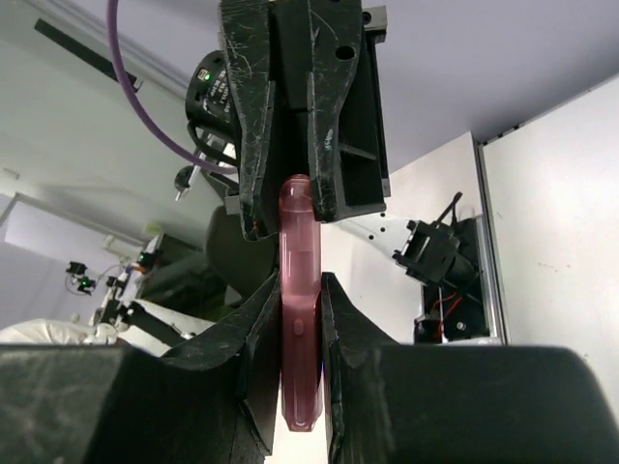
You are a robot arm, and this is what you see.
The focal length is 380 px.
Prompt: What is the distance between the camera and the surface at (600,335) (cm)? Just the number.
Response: 43.5

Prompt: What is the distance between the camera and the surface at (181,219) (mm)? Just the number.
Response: 2757

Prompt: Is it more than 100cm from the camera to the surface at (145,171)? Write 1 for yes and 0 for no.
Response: 1

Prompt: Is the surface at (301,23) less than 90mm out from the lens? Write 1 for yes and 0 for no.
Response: 0

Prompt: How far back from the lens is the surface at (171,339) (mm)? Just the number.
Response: 1044

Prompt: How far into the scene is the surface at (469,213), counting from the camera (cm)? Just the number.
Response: 64.4

